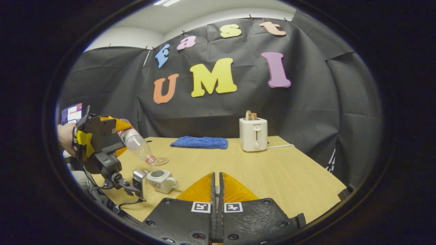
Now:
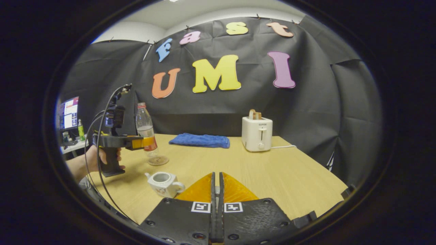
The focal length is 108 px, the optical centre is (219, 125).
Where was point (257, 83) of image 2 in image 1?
[252, 84]
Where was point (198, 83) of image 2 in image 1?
[196, 87]
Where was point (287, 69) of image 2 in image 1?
[281, 68]
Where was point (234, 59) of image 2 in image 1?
[229, 62]
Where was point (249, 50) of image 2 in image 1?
[244, 52]
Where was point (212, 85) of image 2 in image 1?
[209, 89]
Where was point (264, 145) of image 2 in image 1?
[260, 145]
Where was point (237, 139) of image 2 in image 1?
[236, 140]
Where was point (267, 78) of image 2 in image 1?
[262, 79]
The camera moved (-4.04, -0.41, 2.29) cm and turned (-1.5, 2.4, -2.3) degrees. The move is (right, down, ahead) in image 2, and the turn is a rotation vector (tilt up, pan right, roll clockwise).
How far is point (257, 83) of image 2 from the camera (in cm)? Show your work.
Match in image 1: (252, 84)
Lens distortion: too large to triangulate
Estimated depth ≈ 60.8 cm
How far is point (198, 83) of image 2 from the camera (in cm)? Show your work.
Match in image 1: (196, 87)
Lens distortion: too large to triangulate
Estimated depth ≈ 75.4 cm
